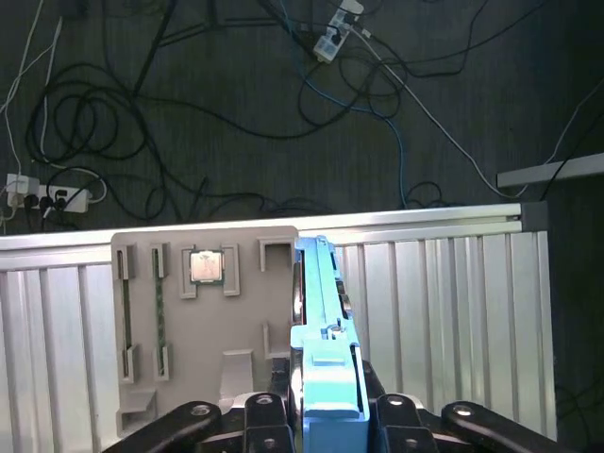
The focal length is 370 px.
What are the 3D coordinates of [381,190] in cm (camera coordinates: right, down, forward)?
(28.2, -14.5, 132.1)

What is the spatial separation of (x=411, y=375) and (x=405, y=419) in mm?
400

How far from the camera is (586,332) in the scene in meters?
1.438

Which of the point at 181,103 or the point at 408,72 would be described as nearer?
the point at 181,103

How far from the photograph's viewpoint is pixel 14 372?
0.400 m

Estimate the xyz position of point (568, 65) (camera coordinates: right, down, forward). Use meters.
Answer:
(1.018, -0.632, 1.409)

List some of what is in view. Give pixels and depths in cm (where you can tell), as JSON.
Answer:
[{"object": "disk", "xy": [320, 284]}, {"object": "floor", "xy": [237, 113], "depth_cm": 124.3}, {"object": "beige parts tray", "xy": [203, 330], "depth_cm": 41.9}, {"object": "processor chip", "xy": [206, 267], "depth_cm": 41.0}]

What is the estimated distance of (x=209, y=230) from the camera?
0.423 metres

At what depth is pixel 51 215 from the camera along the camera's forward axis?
1.140m

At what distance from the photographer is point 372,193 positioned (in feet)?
4.316

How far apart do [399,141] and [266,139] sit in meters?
0.472

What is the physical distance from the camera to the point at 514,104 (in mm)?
1387

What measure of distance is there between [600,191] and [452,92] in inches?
28.35

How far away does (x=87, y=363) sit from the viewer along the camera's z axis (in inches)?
16.16

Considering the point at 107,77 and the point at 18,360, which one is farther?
the point at 107,77

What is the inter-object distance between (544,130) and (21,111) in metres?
1.820

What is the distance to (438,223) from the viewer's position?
18.43 inches

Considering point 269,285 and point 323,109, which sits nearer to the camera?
point 269,285
